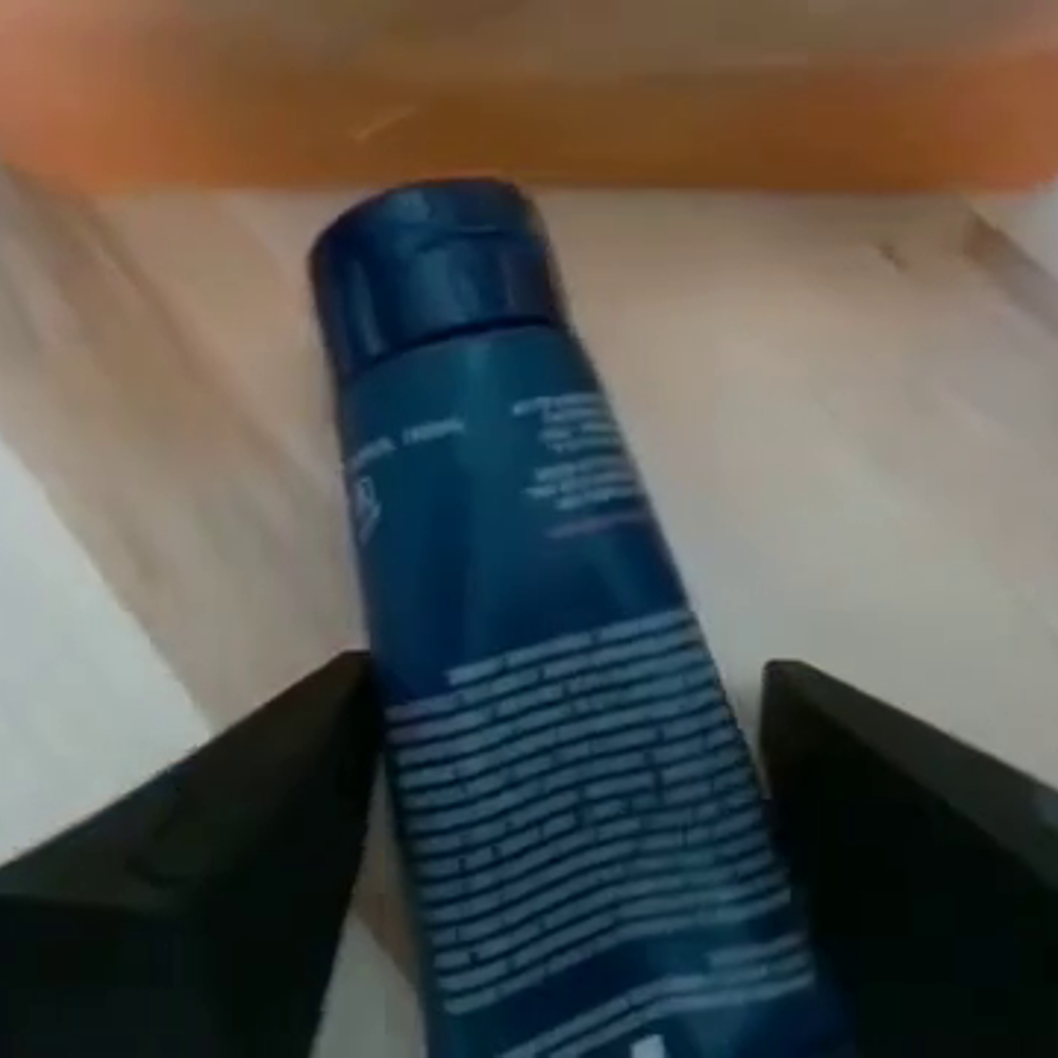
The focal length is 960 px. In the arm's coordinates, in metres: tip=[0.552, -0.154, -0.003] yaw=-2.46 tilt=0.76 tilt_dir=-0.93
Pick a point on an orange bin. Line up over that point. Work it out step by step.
Orange bin: at (539, 107)
Where the gripper would land: (572, 696)
Gap right in the image: about -0.004 m
Gap up in the image: about 0.075 m
Image right, in the arm's axes = (cos(yaw), sin(yaw)) = (cos(-2.46), sin(-2.46)) = (-0.777, -0.630)
Image up, in the arm's axes = (-sin(yaw), cos(yaw)) = (0.630, -0.777)
Move = gap right * image right + gap up * image up = -0.004 * (-0.777, -0.630) + 0.075 * (0.630, -0.777) = (0.050, -0.056) m
Goal = tip + move = (0.552, -0.154) + (0.050, -0.056) = (0.602, -0.210) m
Distance to move = sqrt(0.050^2 + (-0.056)^2) = 0.075 m
Lined up before the move (within 0.02 m)? 0.075 >= 0.02, so no
